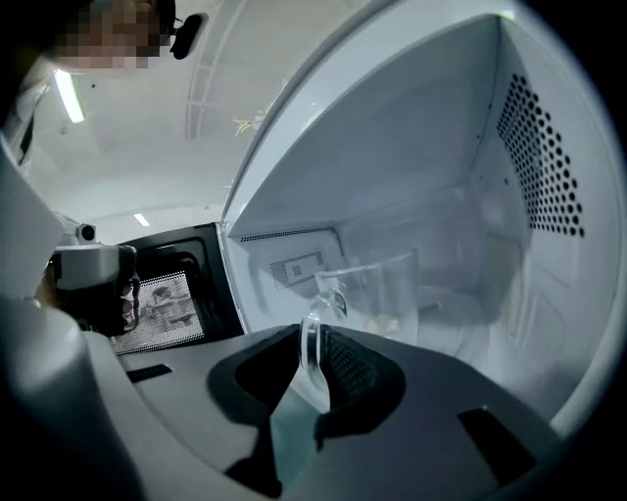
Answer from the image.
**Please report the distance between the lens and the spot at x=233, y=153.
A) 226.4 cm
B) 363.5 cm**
A)

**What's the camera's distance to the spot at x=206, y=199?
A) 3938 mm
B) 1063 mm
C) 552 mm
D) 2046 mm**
D)

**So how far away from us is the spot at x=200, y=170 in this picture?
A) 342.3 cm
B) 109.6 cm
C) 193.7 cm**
C)

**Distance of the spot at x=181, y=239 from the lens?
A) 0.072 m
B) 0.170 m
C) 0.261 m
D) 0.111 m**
B)

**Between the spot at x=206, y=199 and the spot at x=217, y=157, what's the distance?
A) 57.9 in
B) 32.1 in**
B)

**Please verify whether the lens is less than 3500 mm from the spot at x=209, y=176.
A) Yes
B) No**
A)

